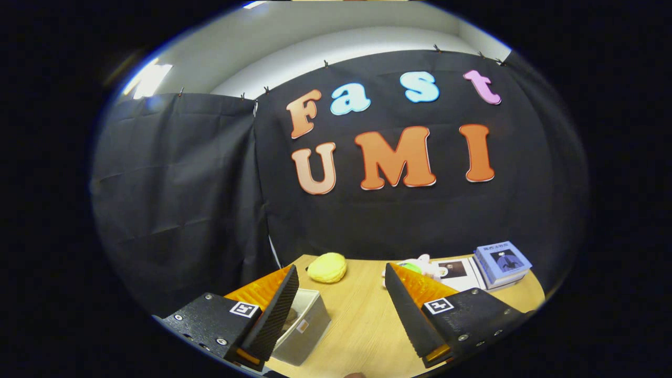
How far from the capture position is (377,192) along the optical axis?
0.837 metres

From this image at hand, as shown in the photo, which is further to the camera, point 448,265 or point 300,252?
point 300,252

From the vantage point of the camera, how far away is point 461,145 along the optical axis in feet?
2.031

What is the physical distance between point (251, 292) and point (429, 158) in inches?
32.18

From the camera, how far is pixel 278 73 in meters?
1.238

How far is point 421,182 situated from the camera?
0.731 metres

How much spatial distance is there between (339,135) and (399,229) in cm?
65.1

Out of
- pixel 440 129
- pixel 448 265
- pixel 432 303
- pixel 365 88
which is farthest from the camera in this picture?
pixel 365 88

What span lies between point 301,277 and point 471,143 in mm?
1056

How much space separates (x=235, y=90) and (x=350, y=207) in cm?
246.7

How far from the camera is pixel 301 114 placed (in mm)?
1008

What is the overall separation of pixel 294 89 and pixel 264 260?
1.444 meters

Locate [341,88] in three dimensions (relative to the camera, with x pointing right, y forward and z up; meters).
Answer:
(0.004, 0.859, 0.748)

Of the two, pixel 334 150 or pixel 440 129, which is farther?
pixel 334 150

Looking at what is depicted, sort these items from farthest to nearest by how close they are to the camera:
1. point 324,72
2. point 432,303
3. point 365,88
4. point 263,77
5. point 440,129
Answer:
point 263,77, point 324,72, point 365,88, point 440,129, point 432,303

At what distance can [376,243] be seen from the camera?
86.3cm

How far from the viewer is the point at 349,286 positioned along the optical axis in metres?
0.572

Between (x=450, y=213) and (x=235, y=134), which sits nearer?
(x=450, y=213)

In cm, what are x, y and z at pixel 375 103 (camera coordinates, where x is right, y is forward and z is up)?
(18.5, 78.0, 56.7)

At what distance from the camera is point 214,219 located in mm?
808

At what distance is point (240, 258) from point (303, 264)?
470 mm

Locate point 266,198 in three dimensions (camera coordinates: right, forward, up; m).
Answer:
(-0.539, 1.177, -0.022)

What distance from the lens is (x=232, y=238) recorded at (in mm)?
897
